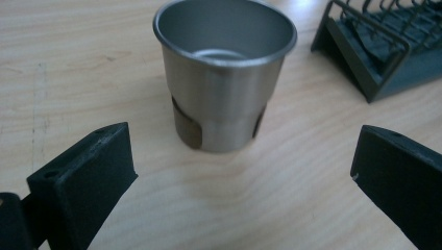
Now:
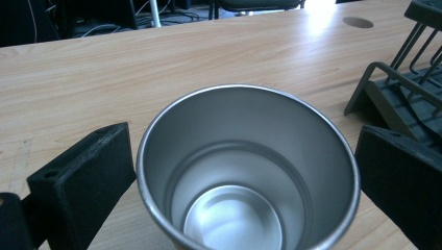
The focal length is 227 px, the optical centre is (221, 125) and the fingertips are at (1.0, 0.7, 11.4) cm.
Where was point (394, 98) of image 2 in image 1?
[347, 31]
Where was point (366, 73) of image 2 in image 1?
[326, 10]
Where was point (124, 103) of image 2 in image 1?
[123, 39]
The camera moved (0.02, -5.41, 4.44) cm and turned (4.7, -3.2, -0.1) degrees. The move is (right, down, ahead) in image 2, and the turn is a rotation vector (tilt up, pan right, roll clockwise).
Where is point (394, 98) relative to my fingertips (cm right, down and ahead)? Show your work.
In image 1: (347, 31)
Lens distortion: small
Without the rotation = (347, 31) rotated by (-4.7, 3.2, 0.1) degrees = (360, 50)
Parallax in y = 50 − 98 = -48 px
Pixels from centre = 50 − 125 = -75 px
Depth = (focal length × move down − pixels from centre × move ahead) ÷ parallax = (227 × (-5.41) − (-75) × 4.44) ÷ (-48) = (-1228.07 − (-333)) ÷ (-48) = -895.07 ÷ (-48) = 18.6 cm
Right of the camera ≈ 14.4 cm
Down from the camera ≈ -2.2 cm
Offset = (right, down, depth) − fingertips = (14.4, -2.2, 18.6) − (1.0, 0.7, 11.4) = (13.4, -2.9, 7.2) cm
Between the fingers? no
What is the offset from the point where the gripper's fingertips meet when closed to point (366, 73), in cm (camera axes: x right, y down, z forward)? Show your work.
In image 1: (326, 10)
Lens distortion: small
Without the rotation = (326, 10) rotated by (-4.7, 3.2, 0.1) degrees = (338, 30)
Parallax in y = 30 − 73 = -43 px
Pixels from centre = 30 − 125 = -95 px
Depth = (focal length × move down − pixels from centre × move ahead) ÷ parallax = (227 × (-5.41) − (-95) × 4.44) ÷ (-43) = (-1228.07 − (-421.8)) ÷ (-43) = -806.27 ÷ (-43) = 18.8 cm
Right of the camera ≈ 12.2 cm
Down from the camera ≈ -4.3 cm
Offset = (right, down, depth) − fingertips = (12.2, -4.3, 18.8) − (1.0, 0.7, 11.4) = (11.2, -5.0, 7.4) cm
Between the fingers? no
